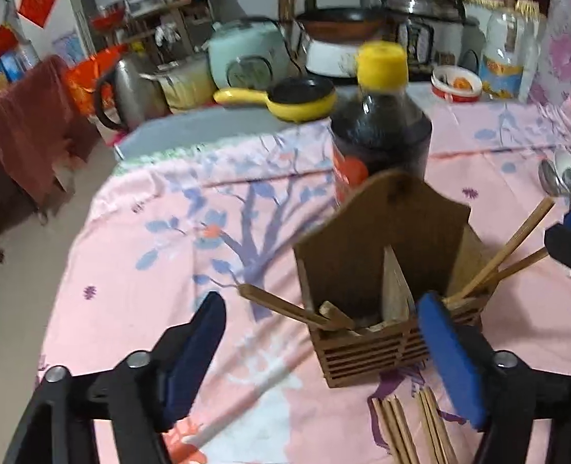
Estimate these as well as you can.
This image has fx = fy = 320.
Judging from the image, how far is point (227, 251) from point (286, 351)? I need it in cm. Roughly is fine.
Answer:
about 17 centimetres
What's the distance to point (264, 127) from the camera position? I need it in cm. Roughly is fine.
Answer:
about 63 centimetres
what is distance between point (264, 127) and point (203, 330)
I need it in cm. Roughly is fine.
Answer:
about 58 centimetres
